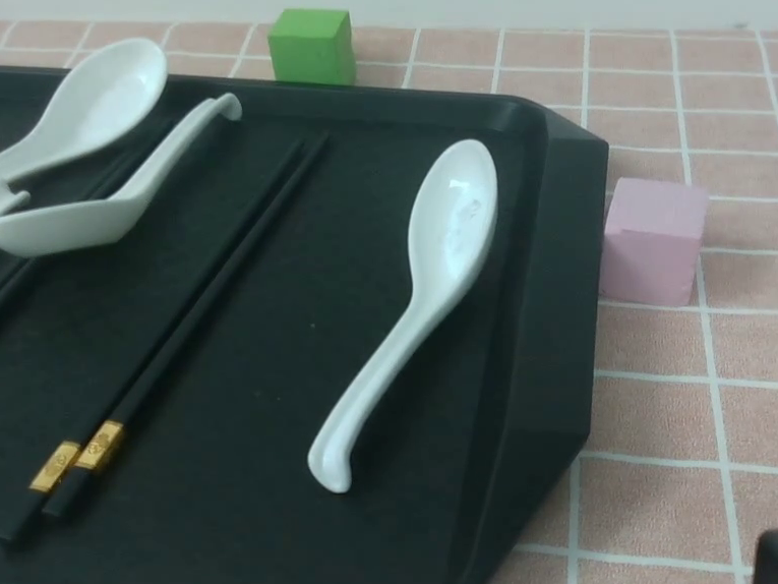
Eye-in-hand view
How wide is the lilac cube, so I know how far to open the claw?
3.7 centimetres

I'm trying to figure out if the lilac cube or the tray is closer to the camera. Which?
the tray

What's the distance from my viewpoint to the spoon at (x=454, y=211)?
38.4 centimetres

